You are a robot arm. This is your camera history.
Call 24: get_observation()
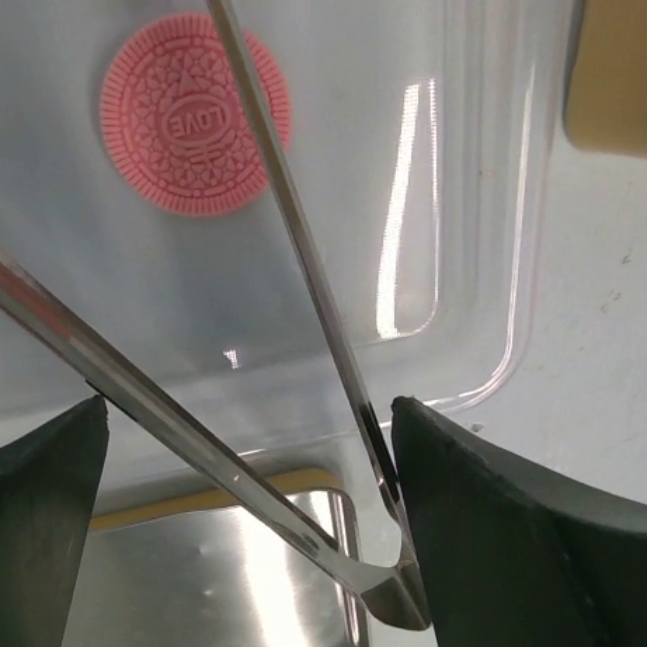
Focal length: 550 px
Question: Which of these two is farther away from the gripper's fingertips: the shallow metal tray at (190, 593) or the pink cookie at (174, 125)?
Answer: shallow metal tray

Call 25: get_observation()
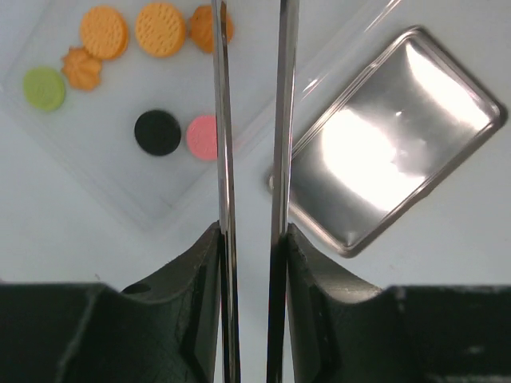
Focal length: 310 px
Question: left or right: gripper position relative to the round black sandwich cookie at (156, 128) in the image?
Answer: right

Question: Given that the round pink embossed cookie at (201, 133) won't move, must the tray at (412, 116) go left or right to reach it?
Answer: left

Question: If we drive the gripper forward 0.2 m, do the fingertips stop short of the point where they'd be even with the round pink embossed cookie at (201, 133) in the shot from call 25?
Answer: No.

